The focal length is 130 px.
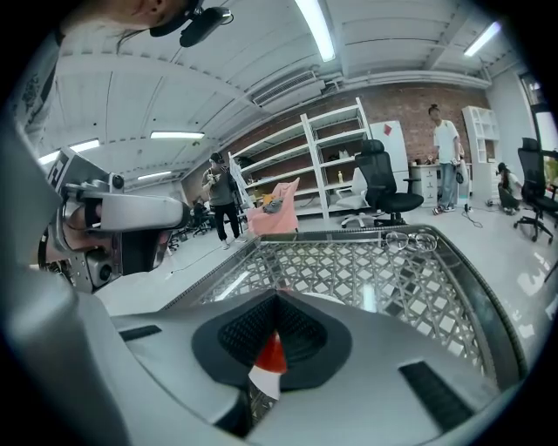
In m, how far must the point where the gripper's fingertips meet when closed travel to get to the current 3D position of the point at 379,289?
0.205

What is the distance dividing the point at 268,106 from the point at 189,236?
169.78 inches

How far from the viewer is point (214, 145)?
3246mm

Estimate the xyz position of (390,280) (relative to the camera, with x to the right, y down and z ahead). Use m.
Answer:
(0.198, 0.112, 0.186)

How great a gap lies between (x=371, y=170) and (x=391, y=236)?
141.8 cm

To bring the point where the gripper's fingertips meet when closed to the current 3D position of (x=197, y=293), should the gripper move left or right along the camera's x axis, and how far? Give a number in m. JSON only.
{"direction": "left", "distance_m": 0.211}

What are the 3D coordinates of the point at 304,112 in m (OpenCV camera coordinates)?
(0.454, -2.146, 2.159)

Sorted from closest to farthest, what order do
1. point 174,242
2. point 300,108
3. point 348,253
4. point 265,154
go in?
point 348,253, point 300,108, point 265,154, point 174,242

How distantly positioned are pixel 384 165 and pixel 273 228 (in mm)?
1489

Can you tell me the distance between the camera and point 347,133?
1635 mm

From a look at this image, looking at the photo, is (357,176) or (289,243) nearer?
(289,243)

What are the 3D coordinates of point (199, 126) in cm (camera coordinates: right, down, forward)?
(-179.5, -203.0, 219.7)

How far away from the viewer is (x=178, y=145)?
2.472 m

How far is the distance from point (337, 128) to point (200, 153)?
3931 millimetres

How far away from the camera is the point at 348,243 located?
34.9cm

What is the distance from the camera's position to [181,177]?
437.1 centimetres

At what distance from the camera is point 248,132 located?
2779 mm

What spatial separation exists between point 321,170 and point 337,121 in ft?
3.424

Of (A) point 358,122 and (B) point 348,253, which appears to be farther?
(A) point 358,122

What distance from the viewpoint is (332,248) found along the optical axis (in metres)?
0.350

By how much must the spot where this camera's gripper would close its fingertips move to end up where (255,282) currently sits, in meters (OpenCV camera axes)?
(-0.057, 0.102, 0.195)

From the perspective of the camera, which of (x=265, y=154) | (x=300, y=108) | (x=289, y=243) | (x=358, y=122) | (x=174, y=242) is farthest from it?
(x=174, y=242)

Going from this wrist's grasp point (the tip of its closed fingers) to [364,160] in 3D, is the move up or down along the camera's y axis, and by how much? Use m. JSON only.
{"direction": "up", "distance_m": 0.748}

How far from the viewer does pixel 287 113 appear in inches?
90.09

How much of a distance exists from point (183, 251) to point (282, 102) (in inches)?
149.45

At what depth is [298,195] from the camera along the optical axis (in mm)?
2878

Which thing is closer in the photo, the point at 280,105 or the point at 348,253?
the point at 348,253
